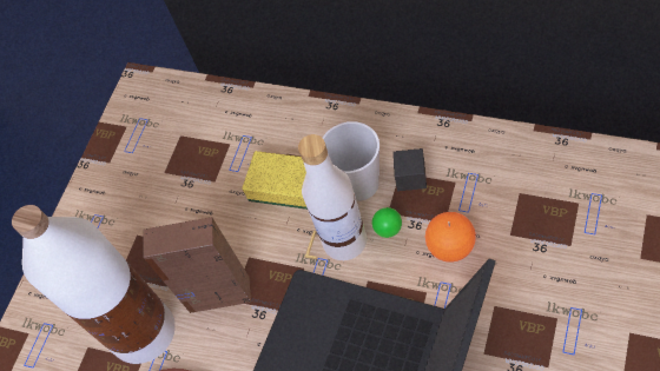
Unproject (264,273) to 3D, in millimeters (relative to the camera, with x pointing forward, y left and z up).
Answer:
(1140, 86, -117)

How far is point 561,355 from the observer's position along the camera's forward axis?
3.326 ft

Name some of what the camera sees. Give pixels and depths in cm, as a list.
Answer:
- sponge (275, 179): 117.1 cm
- bottle (93, 284): 92.6 cm
- ball (387, 223): 110.5 cm

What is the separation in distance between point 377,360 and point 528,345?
18.5 cm

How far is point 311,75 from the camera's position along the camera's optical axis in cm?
152.7

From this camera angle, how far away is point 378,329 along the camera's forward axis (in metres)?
1.058

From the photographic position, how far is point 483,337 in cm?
104.2

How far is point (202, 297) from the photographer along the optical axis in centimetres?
109.2

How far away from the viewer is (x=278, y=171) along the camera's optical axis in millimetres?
1176

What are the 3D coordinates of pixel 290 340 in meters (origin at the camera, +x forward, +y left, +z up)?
(1.072, 0.049, -0.194)

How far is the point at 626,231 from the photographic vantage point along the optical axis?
42.53 inches

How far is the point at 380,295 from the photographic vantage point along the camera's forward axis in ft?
3.552
